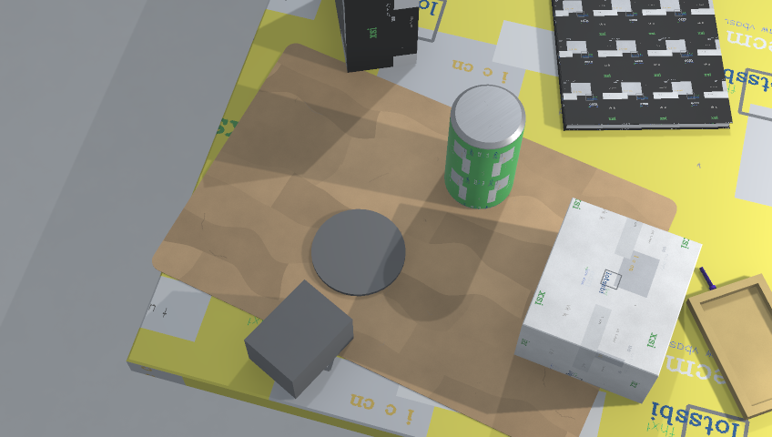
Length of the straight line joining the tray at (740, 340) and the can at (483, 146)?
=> Taking depth into account, the tray at (740, 340) and the can at (483, 146) are 29.4 cm apart.
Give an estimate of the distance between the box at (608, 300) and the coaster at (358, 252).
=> A string stretched from the box at (608, 300) to the coaster at (358, 252) would measure 23.8 cm.
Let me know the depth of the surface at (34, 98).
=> In this image, the depth of the surface at (34, 98) is roughly 233.0 cm.
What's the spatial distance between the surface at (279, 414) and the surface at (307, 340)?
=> Straight-line distance, the surface at (279, 414) to the surface at (307, 340): 102.9 cm.
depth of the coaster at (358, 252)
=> The depth at the coaster at (358, 252) is 114.0 cm.
